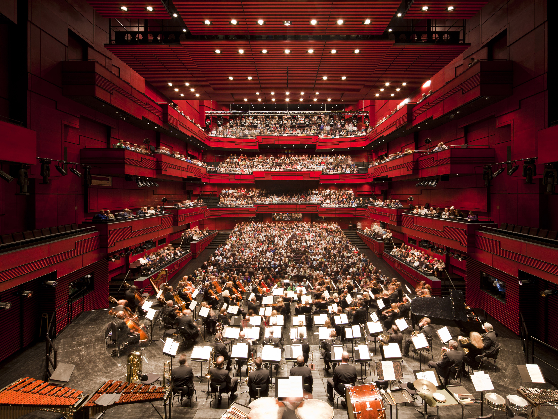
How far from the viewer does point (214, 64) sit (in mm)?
14293

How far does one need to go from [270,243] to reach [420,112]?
13349 millimetres

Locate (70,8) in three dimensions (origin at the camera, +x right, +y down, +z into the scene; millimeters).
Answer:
(-9028, -8739, 12026)

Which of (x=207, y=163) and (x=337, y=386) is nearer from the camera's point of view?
(x=337, y=386)

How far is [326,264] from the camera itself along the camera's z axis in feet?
54.8

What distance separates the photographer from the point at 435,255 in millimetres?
17566

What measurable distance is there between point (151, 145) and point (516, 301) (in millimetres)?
22655

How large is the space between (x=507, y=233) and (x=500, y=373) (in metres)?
4.89

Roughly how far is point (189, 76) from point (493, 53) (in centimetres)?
1564

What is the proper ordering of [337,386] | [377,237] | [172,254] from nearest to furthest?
[337,386], [172,254], [377,237]

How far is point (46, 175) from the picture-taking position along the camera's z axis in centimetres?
944

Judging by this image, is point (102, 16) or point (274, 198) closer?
point (102, 16)

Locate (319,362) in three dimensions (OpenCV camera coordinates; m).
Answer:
(1.26, 4.68, 8.28)

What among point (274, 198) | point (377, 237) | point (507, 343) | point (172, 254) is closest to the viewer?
point (507, 343)

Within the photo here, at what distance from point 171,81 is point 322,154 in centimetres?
2061

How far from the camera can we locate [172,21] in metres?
13.2

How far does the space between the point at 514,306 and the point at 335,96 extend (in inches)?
611

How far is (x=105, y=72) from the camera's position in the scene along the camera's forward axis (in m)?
12.6

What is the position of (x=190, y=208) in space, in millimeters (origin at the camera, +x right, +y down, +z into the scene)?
(-6924, -115, 21391)

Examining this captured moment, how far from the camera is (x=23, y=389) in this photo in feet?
19.8

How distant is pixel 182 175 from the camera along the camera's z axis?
68.5ft

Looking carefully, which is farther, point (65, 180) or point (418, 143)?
point (418, 143)

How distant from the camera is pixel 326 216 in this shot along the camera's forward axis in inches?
1101
